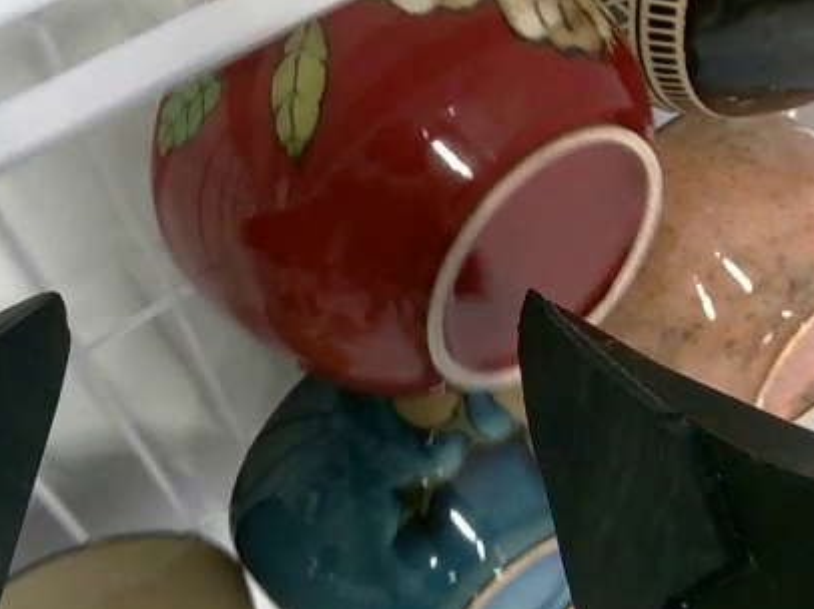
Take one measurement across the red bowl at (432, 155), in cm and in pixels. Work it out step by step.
Physical span ≈ 9.5 cm
Opposite edges: (216, 300), (642, 87)
Span in the image = √((642 - 216)² + (300 - 87)²) = 476 px
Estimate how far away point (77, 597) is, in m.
0.209
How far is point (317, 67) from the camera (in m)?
0.137
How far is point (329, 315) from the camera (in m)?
0.147
